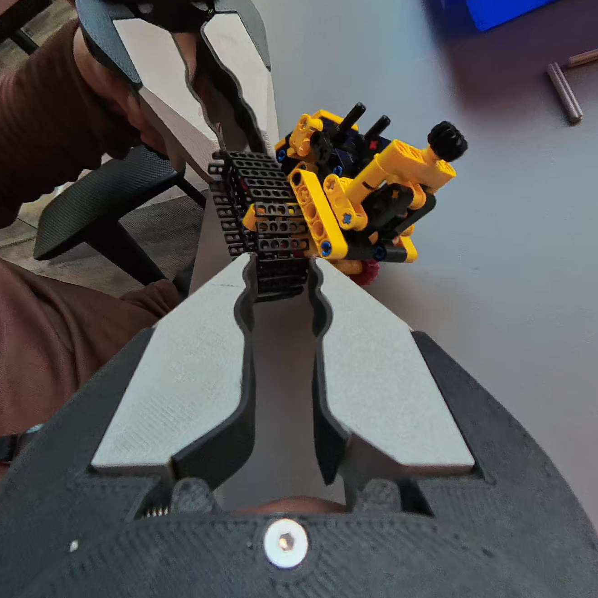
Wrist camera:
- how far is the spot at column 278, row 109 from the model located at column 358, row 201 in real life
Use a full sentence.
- The distance of the model located at column 358, row 201 from the spot at column 278, row 109 is about 18.3 cm.
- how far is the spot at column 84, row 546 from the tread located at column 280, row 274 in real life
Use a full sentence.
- The distance of the tread located at column 280, row 274 from the spot at column 84, row 546 is about 10.5 cm.
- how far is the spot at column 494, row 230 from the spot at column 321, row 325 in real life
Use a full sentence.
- The distance of the spot at column 321, row 325 from the spot at column 494, row 230 is about 11.8 cm.
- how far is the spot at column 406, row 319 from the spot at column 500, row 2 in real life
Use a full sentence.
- The distance of the spot at column 500, row 2 from the spot at column 406, row 319 is about 18.7 cm.
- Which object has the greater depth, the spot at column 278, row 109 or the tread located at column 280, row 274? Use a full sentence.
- Of the spot at column 278, row 109 and the tread located at column 280, row 274, the one with the larger depth is the spot at column 278, row 109.
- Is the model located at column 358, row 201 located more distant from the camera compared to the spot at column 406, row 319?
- no
